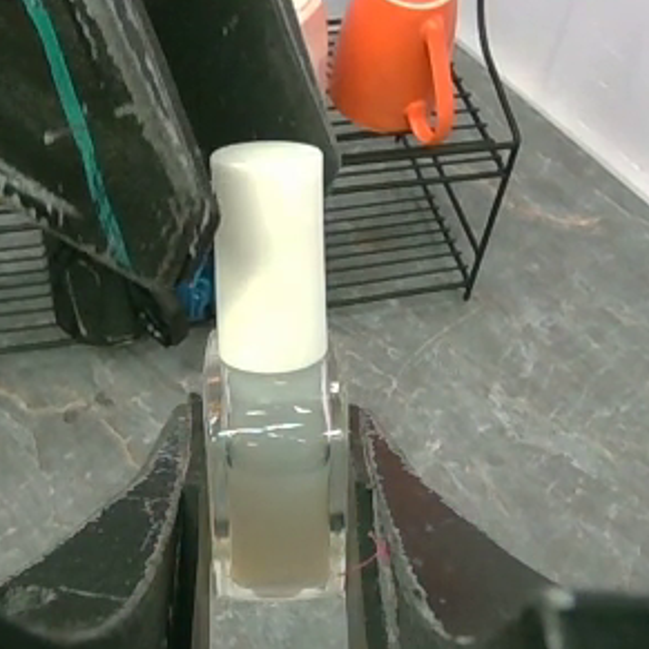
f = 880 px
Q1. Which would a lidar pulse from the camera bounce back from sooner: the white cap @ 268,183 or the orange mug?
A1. The white cap.

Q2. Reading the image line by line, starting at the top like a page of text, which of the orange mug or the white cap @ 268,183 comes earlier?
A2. The orange mug.

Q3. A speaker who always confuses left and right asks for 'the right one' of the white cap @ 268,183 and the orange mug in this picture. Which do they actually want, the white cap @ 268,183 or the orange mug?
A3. The white cap.

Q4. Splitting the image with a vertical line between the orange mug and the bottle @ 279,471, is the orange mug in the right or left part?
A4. Right.

